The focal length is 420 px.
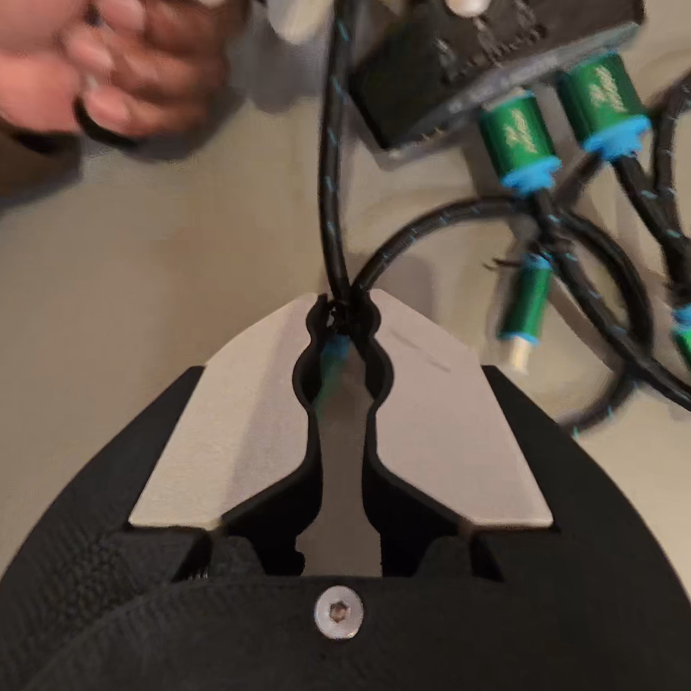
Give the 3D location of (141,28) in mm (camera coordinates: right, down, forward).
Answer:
(-71, -111, 139)

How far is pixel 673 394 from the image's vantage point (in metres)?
0.14

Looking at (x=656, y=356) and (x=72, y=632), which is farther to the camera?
(x=656, y=356)

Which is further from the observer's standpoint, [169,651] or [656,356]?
[656,356]

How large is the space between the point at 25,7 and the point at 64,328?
0.417 feet

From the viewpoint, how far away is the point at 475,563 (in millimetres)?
64

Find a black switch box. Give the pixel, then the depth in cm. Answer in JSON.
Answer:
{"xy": [512, 6], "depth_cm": 12.6}

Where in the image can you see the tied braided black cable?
[331, 161]

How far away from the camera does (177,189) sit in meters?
0.20

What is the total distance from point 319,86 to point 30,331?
183 millimetres

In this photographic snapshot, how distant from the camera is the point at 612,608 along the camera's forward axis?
0.182 feet

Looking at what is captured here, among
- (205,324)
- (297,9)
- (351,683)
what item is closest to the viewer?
(351,683)

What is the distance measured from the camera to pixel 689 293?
0.428 ft

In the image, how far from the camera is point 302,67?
194 mm

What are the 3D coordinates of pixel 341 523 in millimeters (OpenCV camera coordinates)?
(-2, 69, 167)

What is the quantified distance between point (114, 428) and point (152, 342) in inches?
1.62

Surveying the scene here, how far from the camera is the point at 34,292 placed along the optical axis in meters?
0.21

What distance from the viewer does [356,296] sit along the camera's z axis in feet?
0.45

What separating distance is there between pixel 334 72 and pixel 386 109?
1.42 inches
